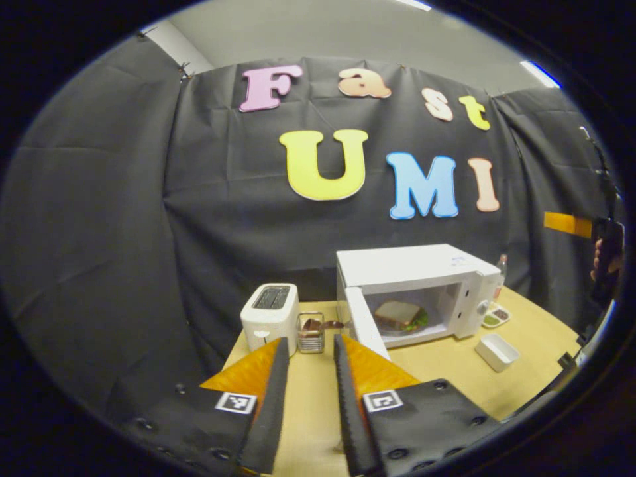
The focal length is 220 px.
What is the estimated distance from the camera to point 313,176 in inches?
30.13

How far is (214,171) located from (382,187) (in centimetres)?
66.2

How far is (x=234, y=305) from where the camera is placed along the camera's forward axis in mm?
798

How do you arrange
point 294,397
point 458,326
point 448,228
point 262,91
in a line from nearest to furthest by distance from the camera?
point 294,397, point 458,326, point 262,91, point 448,228

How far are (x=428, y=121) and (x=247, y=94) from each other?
82.5cm

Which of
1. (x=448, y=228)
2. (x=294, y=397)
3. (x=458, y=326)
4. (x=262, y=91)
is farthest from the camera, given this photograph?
(x=448, y=228)

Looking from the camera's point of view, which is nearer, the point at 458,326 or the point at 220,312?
the point at 458,326

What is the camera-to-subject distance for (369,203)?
0.81 metres

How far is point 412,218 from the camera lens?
83.6 centimetres

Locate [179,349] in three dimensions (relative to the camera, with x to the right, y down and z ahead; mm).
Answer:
(-541, 497, 593)

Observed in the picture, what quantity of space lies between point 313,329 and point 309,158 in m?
0.67

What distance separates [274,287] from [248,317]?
0.18 meters

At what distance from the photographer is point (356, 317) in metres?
0.32

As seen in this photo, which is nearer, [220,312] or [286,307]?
[286,307]

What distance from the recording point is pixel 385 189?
2.651 ft

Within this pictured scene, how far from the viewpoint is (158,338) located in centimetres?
50.9

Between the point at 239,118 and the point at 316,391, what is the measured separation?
1.07m

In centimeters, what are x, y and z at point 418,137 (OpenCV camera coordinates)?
(44.7, -50.6, 75.9)

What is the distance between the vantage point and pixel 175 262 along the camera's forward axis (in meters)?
0.70

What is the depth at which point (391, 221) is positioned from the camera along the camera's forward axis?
0.83 m

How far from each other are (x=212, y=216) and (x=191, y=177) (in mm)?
202

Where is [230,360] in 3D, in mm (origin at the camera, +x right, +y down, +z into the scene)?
(-241, 387, 465)

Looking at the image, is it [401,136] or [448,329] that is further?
[401,136]
